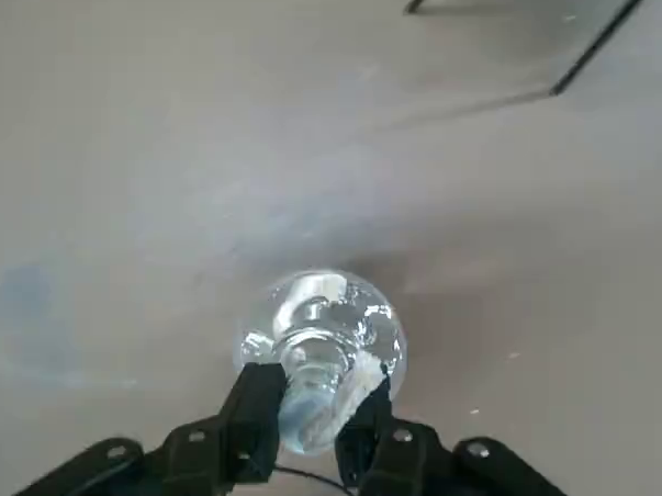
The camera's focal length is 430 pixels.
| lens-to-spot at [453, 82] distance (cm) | 29.0 |
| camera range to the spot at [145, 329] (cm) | 30.6 |
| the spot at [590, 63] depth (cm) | 28.7 |
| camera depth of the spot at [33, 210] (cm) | 30.1 |
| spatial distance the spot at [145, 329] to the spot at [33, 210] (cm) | 11.4 |
